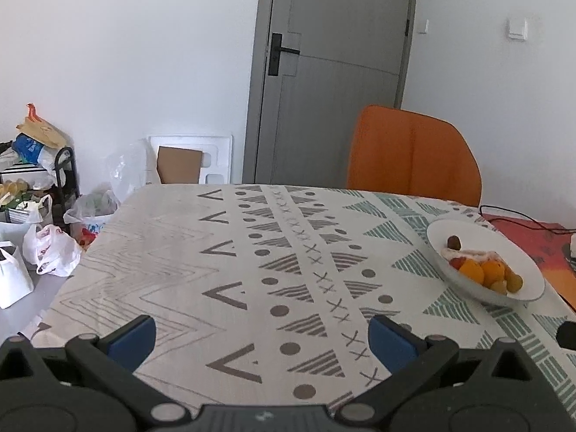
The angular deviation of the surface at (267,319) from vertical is 90 degrees.
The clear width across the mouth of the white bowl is 19.2 cm.
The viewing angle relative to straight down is 63 degrees.
